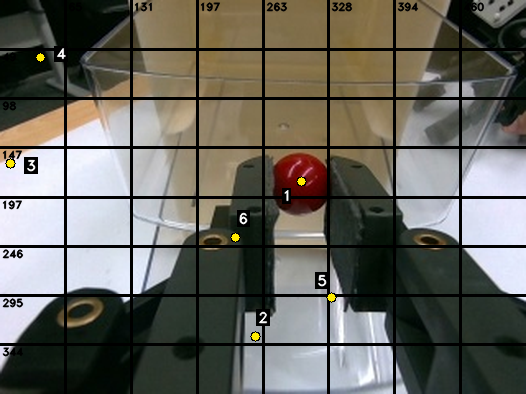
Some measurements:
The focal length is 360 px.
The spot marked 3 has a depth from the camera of 35 cm.
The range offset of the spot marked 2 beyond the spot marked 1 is 10 cm.
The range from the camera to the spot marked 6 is 8 cm.
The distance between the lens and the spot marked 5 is 23 cm.
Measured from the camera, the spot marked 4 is 204 cm away.
